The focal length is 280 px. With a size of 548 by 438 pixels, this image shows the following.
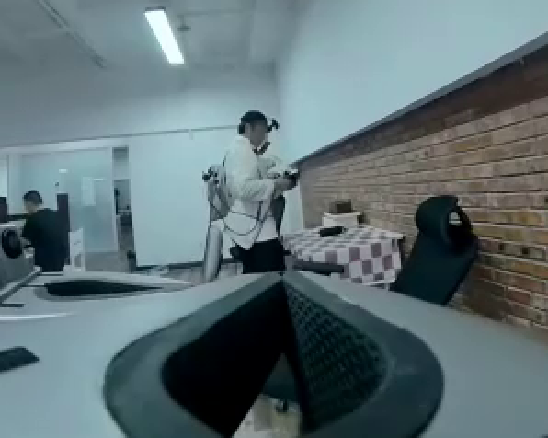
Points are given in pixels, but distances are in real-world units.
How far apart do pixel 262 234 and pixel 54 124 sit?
4260 millimetres

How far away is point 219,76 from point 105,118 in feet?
6.444

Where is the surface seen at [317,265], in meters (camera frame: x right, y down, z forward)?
(0.208, 0.231, 1.380)

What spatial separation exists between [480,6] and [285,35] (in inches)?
116.34

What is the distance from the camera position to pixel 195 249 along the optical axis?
13.908 ft

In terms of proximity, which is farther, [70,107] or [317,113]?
[70,107]

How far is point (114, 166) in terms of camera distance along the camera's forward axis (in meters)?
4.493

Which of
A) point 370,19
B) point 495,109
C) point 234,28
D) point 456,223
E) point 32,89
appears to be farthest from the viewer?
point 32,89

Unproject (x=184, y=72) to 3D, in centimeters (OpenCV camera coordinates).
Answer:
(-145.2, -223.5, 383.9)

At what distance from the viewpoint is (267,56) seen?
3.659 m

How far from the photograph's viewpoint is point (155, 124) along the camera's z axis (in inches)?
154.40

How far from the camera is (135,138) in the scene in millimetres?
3919

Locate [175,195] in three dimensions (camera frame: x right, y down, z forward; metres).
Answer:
(-1.476, -0.303, 4.088)

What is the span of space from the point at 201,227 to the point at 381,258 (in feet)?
10.232

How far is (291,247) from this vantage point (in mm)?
1855

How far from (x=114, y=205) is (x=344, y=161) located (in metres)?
4.055

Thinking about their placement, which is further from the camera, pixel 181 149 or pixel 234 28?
pixel 181 149

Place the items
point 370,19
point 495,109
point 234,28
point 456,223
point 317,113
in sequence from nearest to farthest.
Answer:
point 495,109, point 456,223, point 370,19, point 317,113, point 234,28

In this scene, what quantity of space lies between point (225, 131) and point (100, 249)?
121.54 inches

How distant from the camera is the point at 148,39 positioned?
3058 millimetres

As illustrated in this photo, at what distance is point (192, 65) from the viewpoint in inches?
150.69

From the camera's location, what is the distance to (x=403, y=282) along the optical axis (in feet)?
3.821

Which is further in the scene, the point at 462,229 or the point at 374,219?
the point at 374,219
